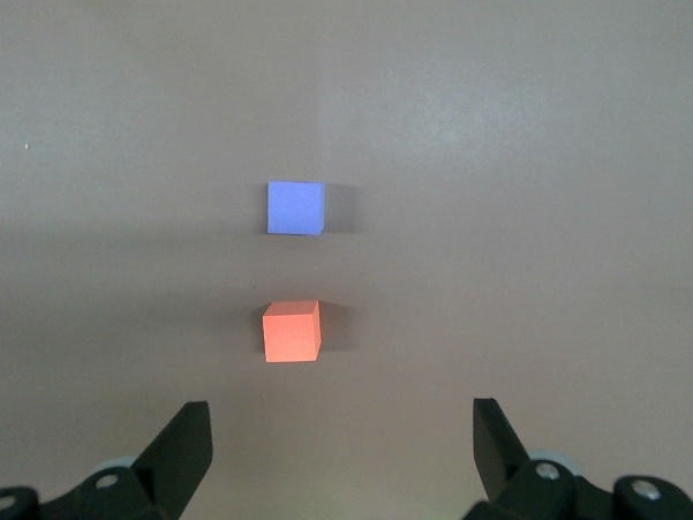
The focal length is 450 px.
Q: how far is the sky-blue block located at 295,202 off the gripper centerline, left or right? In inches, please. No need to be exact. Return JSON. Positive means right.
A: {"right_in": -3}
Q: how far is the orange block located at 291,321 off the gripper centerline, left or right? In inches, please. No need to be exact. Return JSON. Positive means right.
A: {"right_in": -3}
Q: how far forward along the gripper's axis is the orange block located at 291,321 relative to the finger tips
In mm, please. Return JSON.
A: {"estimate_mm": 369}
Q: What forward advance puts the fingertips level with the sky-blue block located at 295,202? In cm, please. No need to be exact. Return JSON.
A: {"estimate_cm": 36}
